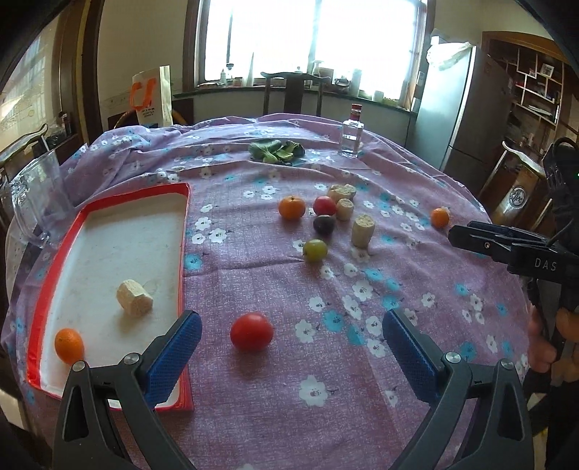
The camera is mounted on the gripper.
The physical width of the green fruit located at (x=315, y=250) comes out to 2.7 cm.
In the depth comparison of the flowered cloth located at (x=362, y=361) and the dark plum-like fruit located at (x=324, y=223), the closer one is the flowered cloth.
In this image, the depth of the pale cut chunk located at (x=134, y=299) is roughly 16.2 cm.
